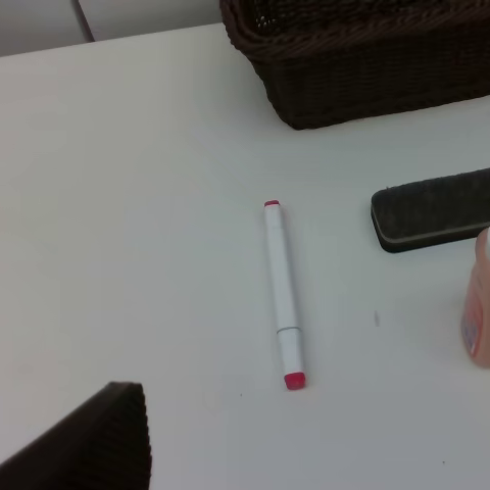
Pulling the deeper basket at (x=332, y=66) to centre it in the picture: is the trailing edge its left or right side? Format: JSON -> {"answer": "right"}
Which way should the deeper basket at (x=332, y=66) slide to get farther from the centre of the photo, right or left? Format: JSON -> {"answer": "right"}
